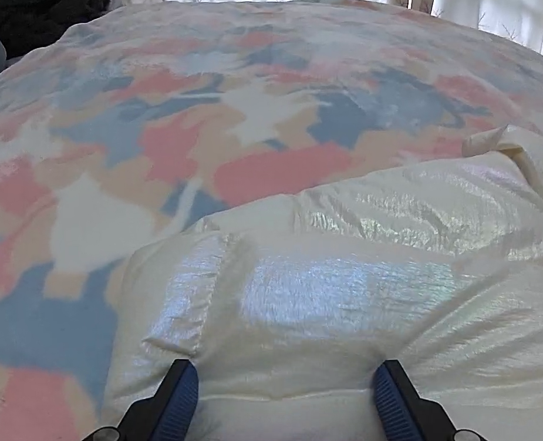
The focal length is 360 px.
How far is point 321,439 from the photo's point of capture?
3.56 inches

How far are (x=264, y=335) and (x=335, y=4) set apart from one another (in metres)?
1.02

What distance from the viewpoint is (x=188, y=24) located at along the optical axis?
633 mm

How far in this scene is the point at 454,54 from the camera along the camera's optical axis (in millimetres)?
558

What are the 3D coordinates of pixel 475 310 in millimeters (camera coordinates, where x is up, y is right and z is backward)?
(-31, 75, -114)

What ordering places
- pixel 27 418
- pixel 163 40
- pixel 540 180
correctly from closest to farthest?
pixel 27 418 < pixel 540 180 < pixel 163 40

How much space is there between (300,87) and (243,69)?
0.297 ft

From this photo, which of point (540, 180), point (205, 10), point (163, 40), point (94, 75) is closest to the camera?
point (540, 180)

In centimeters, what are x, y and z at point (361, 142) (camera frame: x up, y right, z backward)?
(6.8, 7.6, -30.0)

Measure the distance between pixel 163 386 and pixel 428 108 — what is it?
1.256 ft

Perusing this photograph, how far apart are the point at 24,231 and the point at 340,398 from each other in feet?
0.82

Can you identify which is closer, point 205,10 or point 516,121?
point 516,121

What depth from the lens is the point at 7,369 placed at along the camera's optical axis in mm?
145

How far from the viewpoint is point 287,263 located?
0.13 m

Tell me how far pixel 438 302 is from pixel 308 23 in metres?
0.68

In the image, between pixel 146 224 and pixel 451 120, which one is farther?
pixel 451 120

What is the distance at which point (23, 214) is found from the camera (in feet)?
0.80

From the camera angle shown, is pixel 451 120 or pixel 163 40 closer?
pixel 451 120

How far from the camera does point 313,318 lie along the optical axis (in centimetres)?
11.2

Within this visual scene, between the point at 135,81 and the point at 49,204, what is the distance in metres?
0.23

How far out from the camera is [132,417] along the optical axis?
7.3 centimetres

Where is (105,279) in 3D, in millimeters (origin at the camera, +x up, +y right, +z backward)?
(-32, -98, -195)

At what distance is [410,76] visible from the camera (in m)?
0.43
